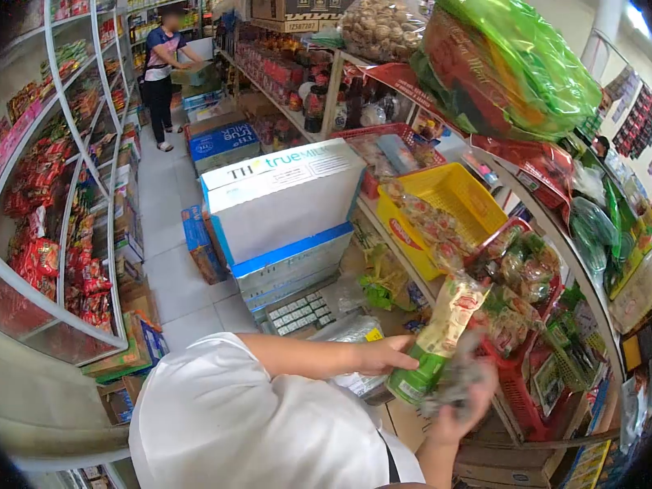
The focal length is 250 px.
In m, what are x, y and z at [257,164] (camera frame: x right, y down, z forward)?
(-0.166, -0.193, 0.569)

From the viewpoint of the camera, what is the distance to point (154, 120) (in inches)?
77.46

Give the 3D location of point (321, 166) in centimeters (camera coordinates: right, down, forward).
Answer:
(-1.1, -18.7, 58.8)

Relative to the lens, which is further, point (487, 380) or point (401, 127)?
point (401, 127)

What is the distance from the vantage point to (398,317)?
0.948 m

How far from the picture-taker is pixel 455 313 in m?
0.285

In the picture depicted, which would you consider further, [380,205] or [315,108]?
[315,108]

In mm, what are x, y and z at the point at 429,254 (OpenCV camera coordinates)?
(246, 25, 563)

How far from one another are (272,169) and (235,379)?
0.475 meters

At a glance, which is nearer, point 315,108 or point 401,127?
point 315,108

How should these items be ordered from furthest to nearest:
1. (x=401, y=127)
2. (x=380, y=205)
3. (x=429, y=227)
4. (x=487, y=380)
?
(x=401, y=127), (x=380, y=205), (x=429, y=227), (x=487, y=380)

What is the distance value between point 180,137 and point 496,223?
9.399 feet

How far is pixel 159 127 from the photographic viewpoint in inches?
79.74

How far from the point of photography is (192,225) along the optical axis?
3.817 ft

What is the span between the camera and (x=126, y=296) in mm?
915

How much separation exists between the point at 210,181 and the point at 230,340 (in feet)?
1.199

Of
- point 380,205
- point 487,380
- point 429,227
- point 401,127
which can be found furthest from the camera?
point 401,127

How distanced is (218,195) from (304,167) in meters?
0.214

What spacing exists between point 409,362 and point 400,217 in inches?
15.45

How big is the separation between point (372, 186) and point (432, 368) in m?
0.536

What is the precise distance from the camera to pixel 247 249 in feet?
2.141

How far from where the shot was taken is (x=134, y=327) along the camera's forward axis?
86.2 cm

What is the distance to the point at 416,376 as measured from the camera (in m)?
0.292
